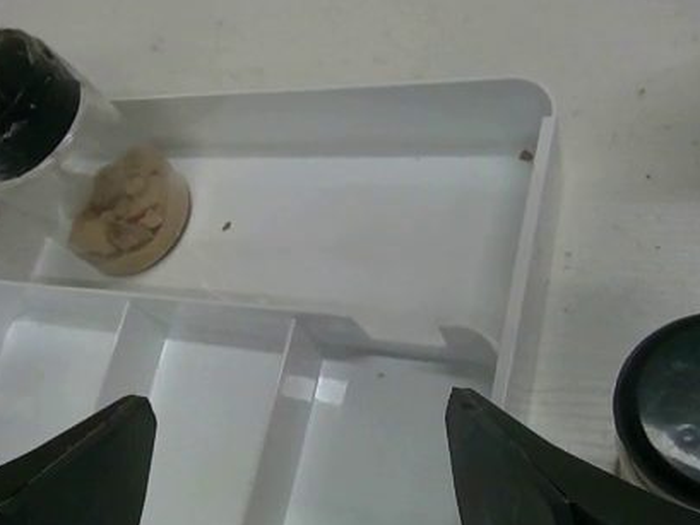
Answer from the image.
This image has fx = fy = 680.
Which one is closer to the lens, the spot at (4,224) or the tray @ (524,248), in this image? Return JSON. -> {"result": "tray @ (524,248)"}
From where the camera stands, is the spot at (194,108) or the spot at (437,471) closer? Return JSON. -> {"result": "spot at (437,471)"}
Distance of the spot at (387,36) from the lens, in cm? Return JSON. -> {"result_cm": 35.0}
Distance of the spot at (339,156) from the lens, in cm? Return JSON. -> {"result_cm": 32.1}
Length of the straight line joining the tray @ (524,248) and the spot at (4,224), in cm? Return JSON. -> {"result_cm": 26.2}
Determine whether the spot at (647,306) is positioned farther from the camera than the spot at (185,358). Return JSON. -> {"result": false}
